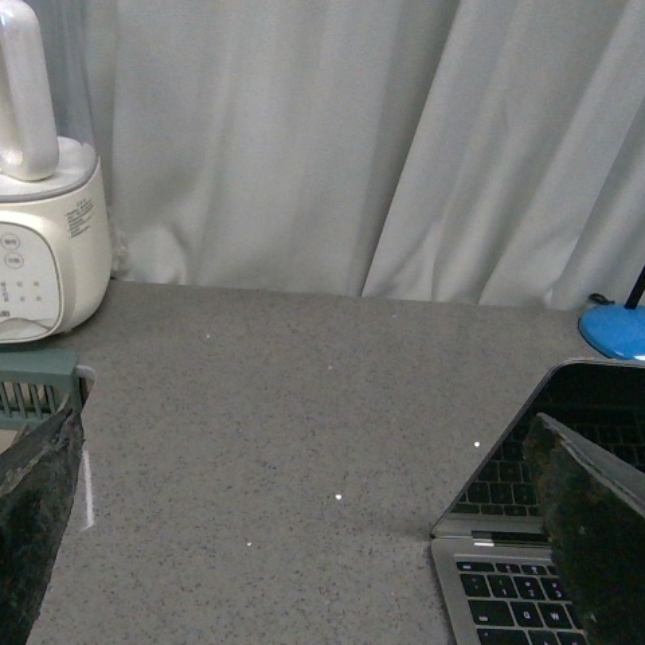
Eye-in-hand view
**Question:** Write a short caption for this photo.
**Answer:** Speckled grey tabletop before a pale curtain

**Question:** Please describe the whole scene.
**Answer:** A speckled grey surface stands in front of a pale curtain, with dark gripper fingers at the lower left and right. A cream-coloured appliance and a green slatted item are on the left, while an open laptop and a blue base with a black stem are on the right. The middle of the surface is mostly clear.

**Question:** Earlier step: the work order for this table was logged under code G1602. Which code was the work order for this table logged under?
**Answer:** G1602

**Question:** Depth reading at the laptop seen at (x=505, y=586)?
**Answer:** Roughly 0.369 metres.

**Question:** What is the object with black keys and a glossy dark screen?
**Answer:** An open laptop

